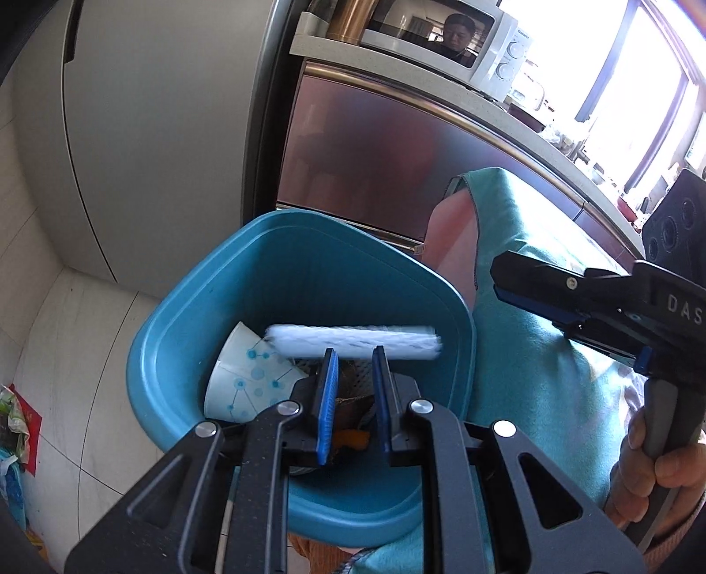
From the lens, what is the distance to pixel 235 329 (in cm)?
21.5

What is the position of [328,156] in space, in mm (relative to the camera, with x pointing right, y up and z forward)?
(-50, 252, 483)

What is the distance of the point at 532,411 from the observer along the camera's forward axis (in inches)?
4.06

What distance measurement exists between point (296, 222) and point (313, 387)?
14.8 cm

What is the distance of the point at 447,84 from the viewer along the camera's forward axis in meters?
0.35

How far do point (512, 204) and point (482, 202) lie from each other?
2.98 inches

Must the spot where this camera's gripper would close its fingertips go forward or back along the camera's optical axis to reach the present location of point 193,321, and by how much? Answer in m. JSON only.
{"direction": "forward", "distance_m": 0.026}

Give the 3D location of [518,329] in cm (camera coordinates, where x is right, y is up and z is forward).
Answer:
(10.2, -2.7, 14.7)

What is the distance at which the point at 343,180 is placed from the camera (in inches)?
20.60

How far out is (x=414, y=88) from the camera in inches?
14.57

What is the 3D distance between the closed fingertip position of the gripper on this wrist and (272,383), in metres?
0.11

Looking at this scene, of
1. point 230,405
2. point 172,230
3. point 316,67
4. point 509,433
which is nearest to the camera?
point 509,433

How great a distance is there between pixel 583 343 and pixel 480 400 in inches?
3.50

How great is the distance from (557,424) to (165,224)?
2.267 feet

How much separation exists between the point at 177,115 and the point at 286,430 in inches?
19.24

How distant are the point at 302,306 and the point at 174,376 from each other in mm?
136

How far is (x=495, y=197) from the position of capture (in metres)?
0.30

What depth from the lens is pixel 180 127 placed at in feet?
1.08

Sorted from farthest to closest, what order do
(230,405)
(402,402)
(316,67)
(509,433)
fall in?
(316,67) > (230,405) > (402,402) > (509,433)

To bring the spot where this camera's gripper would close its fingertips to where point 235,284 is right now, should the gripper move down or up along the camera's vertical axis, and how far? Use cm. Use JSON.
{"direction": "up", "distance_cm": 3.6}

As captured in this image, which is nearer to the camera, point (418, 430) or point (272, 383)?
point (418, 430)

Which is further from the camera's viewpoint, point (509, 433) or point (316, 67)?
point (316, 67)

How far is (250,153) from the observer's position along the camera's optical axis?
1.335 ft

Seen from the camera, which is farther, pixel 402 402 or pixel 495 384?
pixel 495 384

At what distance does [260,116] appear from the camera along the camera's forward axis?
1.251ft

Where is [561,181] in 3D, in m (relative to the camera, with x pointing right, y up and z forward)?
(0.478, 0.241, 0.457)

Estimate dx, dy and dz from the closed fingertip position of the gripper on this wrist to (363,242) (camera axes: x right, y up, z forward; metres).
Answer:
(0.007, 0.069, 0.083)
